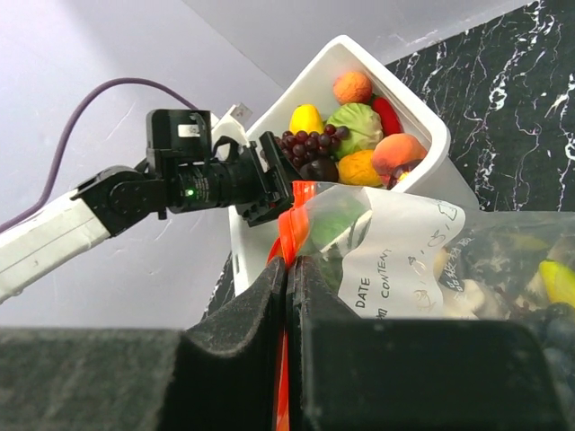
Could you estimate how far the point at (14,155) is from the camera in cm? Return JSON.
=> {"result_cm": 70.7}
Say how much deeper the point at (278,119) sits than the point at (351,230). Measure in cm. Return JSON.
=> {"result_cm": 56.9}
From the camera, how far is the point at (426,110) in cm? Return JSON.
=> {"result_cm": 39.6}
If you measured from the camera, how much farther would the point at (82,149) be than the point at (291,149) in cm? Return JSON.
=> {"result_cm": 12.8}
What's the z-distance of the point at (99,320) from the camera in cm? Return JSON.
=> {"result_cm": 77.6}
